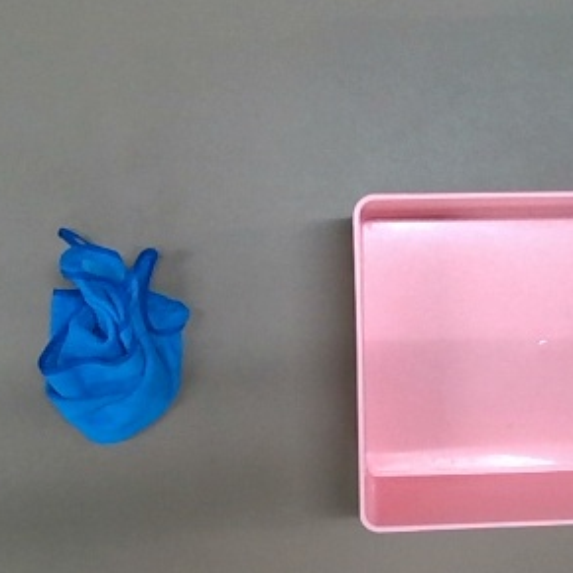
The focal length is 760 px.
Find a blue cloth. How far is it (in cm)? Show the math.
Location: (111, 351)
Edge pixels: (99, 441), (126, 264)
Span in pixels = sqrt((126 - 99)^2 + (441 - 264)^2) = 179 px
Physical span ≈ 14.8 cm
Depth = focal length * physical span / span in pixels = 760 * 14.8 / 179 = 62.8 cm
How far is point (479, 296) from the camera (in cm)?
62.5
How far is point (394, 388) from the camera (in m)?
0.64
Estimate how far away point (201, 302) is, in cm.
62.6
